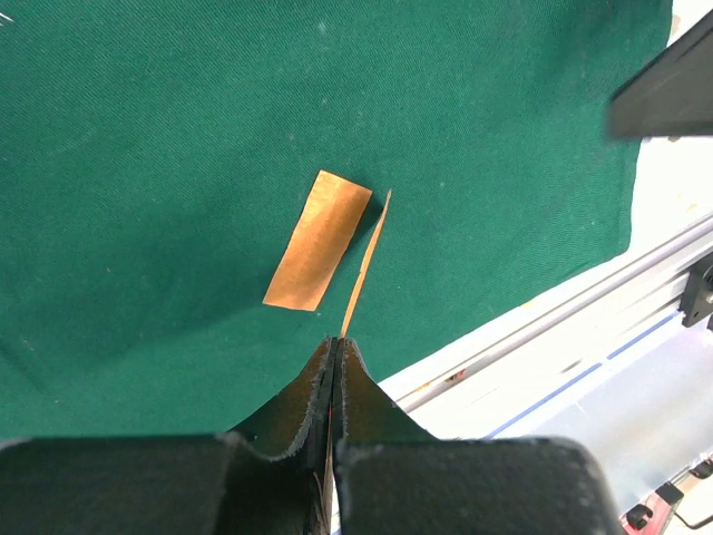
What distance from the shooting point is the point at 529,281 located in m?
0.245

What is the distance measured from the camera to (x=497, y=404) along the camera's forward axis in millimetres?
305

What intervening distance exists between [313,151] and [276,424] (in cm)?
10.0

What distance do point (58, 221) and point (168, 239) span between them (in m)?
0.030

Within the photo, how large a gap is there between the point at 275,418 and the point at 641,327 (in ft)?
1.212

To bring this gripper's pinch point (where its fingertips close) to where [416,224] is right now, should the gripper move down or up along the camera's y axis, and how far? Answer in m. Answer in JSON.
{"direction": "up", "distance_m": 0.044}

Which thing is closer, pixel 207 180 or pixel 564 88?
pixel 207 180

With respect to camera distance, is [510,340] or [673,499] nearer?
[510,340]

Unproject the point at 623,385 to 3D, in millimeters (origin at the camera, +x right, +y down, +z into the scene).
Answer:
(237, 104, 393)

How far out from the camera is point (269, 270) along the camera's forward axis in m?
0.165

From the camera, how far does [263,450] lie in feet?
0.211

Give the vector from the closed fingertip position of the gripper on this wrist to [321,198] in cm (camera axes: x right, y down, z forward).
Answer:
(-0.7, -5.1, 1.2)

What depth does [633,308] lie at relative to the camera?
0.333 meters

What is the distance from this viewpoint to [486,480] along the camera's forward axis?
32 mm

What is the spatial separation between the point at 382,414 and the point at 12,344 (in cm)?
12.6

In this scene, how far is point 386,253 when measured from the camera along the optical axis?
0.188m

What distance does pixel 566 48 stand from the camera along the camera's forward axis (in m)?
0.178

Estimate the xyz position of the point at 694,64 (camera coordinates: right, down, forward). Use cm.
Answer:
(8.5, -5.3, 11.0)

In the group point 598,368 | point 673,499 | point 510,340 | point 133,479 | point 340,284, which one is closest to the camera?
point 133,479

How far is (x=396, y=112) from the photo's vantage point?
0.516ft

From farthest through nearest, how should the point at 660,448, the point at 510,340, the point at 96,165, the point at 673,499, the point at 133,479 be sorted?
the point at 673,499
the point at 660,448
the point at 510,340
the point at 96,165
the point at 133,479

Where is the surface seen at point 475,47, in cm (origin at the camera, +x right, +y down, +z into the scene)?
(4.1, -8.2, 15.9)

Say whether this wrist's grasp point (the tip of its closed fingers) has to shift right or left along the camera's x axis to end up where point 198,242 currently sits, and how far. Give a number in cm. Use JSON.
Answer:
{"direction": "left", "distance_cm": 4.8}

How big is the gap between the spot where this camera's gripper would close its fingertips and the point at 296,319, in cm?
4.1

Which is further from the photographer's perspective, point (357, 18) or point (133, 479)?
point (357, 18)

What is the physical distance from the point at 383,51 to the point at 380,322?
116mm
